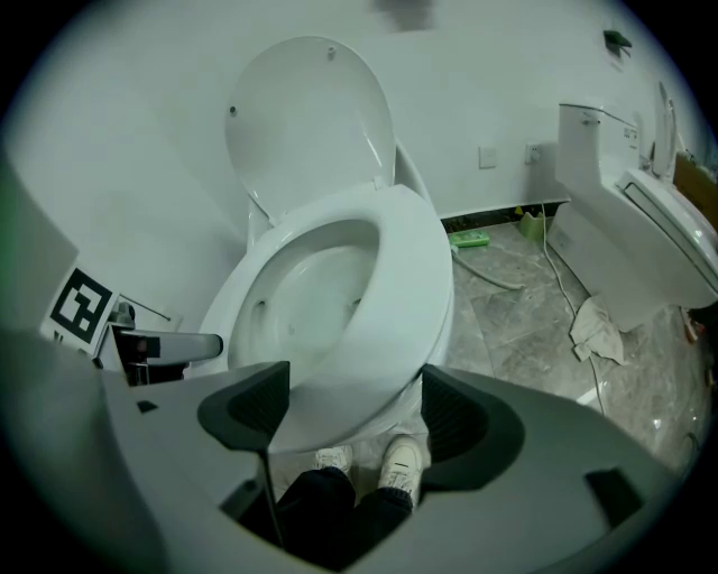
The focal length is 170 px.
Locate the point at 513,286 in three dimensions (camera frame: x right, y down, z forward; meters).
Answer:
(0.586, 0.012, 0.504)

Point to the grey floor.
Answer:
(527, 326)

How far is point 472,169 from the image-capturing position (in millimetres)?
547

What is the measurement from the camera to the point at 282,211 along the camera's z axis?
380 mm

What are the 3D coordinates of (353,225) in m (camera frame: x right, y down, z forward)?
(-0.008, -0.109, 0.310)

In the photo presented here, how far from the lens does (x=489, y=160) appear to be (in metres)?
0.50

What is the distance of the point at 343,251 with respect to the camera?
400 mm

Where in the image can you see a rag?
(595, 331)

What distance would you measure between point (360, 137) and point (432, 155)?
43.7cm

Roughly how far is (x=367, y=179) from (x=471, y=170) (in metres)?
0.57

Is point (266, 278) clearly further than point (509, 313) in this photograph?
No

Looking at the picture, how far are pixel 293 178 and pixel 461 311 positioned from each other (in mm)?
646

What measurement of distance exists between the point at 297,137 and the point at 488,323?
2.446 ft

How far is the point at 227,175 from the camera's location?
58.5cm

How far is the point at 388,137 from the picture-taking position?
259 mm

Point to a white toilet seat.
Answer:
(403, 293)

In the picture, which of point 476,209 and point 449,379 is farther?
point 476,209

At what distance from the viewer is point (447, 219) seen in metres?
0.73

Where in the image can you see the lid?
(310, 122)

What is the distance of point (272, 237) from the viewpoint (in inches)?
13.64
